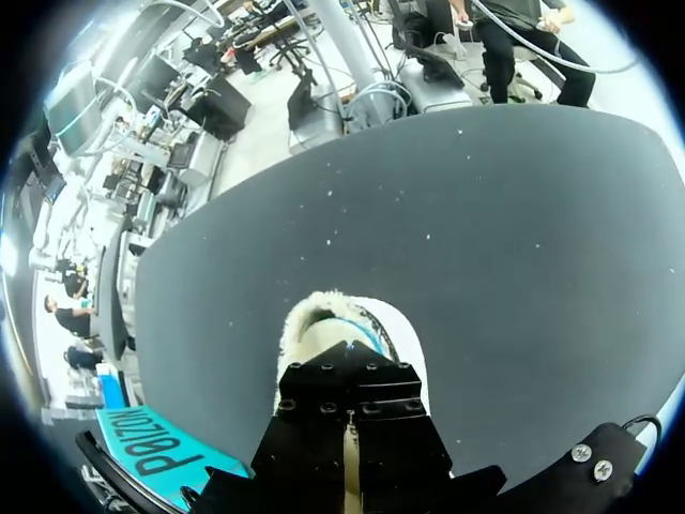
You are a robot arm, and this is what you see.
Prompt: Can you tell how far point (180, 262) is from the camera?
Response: From where the picture was taken, point (180, 262) is about 10.5 inches away.

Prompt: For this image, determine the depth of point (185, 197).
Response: The camera depth at point (185, 197) is 62.8 inches.

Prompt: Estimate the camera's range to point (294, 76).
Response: The z-distance from the camera to point (294, 76) is 59.6 inches.

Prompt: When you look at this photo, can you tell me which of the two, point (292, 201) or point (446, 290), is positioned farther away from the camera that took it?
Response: Between point (446, 290) and point (292, 201), the one that lies farther from the camera is point (292, 201).

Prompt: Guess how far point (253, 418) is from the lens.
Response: Point (253, 418) is at a depth of 6.7 inches.

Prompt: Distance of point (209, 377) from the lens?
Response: Along the camera's viewing axis, point (209, 377) is 7.9 inches out.

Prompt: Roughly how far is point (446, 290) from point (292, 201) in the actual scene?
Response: The direct distance between point (446, 290) and point (292, 201) works out to 5.9 inches.

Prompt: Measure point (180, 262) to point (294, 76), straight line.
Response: The straight-line distance between point (180, 262) and point (294, 76) is 84.1 inches.

